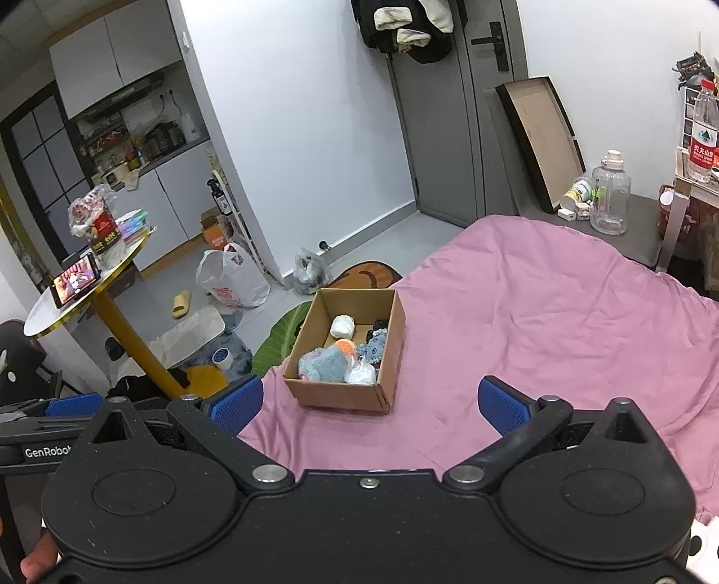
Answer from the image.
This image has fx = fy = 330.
**How far away from the viewer does the round yellow-legged table at (121, 329) sit?
1: 87.0 cm
2: 46.7 cm**
1

**What's the z-distance of the brown cardboard box at (335, 395) from the camera?
1: 28.4 cm
2: 10.2 cm
3: 47.5 cm
4: 17.0 cm**
3

**I'd like the distance from the camera to the fluffy blue-grey plush at (321, 365).
1: 201.3 cm
2: 50.2 cm
3: 403.0 cm
4: 100.5 cm**
2

**If you stretched a string from the white roll at (342, 327) straight to the surface at (345, 36), how long would it be?
1: 137.4 cm
2: 247.6 cm**
1

**What is the distance between the camera and the pink bedsheet at (539, 315)?
1: 14.5 cm
2: 55.6 cm
3: 108.8 cm
4: 28.4 cm**
2

**What depth would a depth sensor at the camera report for the white roll at (342, 327)?
1: 38.1 cm
2: 23.8 cm
3: 60.8 cm
4: 14.9 cm**
3

**I need to know which of the surface at (561, 418) and the surface at (361, 197) is farther from the camera.
1: the surface at (561, 418)
2: the surface at (361, 197)**
2

